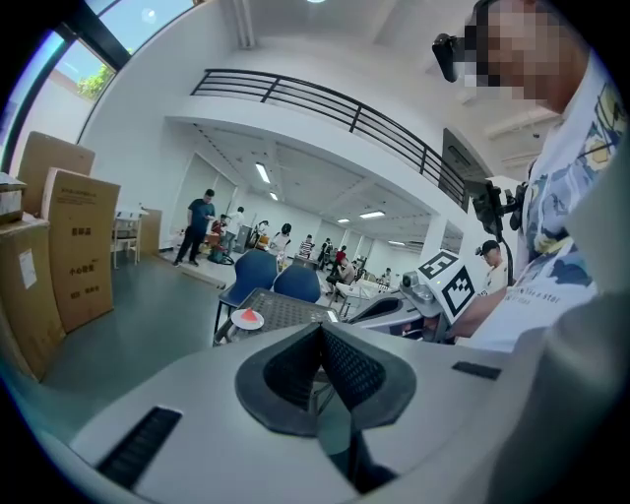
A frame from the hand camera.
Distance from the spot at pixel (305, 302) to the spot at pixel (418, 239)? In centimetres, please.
510.6 centimetres.
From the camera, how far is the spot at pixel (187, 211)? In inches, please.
124.3 inches.
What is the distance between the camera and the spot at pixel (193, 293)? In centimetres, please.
165.8 centimetres.
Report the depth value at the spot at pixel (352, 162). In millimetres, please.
2006 millimetres.
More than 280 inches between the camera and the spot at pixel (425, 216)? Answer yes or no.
No.
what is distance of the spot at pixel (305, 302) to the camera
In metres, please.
1.100 metres.
